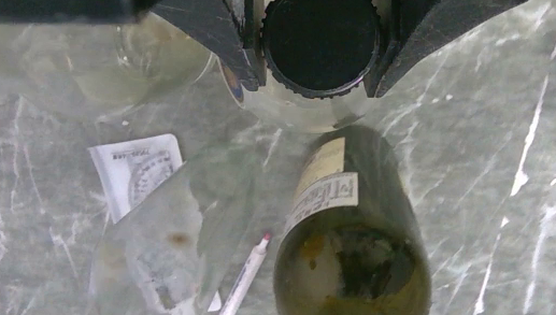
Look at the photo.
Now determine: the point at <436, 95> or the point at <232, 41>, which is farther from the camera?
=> point at <436, 95>
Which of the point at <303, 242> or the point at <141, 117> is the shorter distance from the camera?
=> point at <303, 242>
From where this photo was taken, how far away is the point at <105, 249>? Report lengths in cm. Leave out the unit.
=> 22.9
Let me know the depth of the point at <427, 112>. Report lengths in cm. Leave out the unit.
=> 36.9
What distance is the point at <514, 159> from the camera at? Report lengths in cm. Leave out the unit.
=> 37.0
